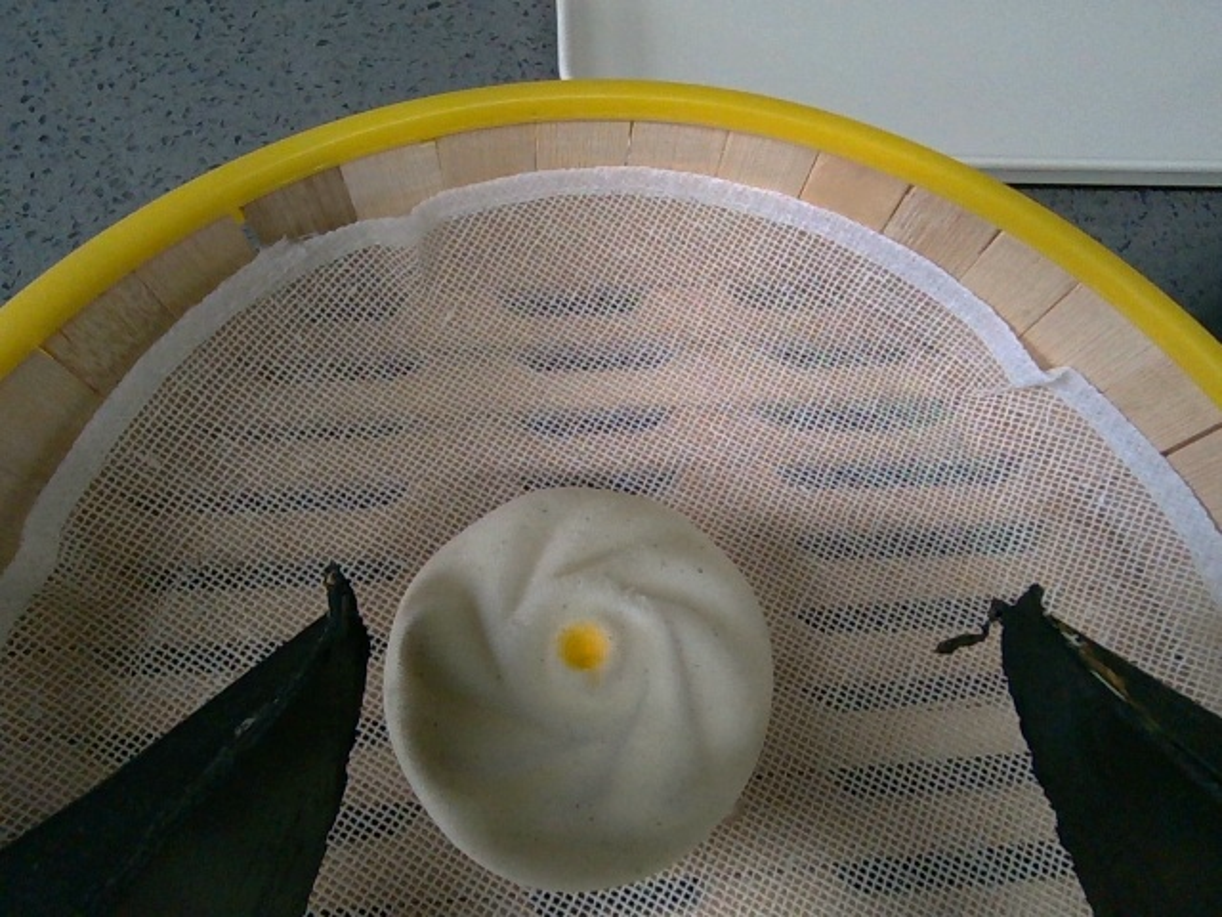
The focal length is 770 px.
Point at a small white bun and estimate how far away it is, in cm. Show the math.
Location: (579, 658)
Edge pixels: (440, 826), (717, 549)
Size in pixels = sqrt((717 - 440)**2 + (826 - 549)**2) = 392 px
Actual size ~ 5.1 cm
Distance = focal length * actual size / size in pixels = 770 * 5.1 / 392 = 10.0 cm
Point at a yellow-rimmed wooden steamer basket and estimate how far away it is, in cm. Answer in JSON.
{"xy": [1083, 314], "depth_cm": 12.9}
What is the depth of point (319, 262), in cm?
13.4
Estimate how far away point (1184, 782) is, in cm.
7.1
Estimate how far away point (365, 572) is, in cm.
13.1
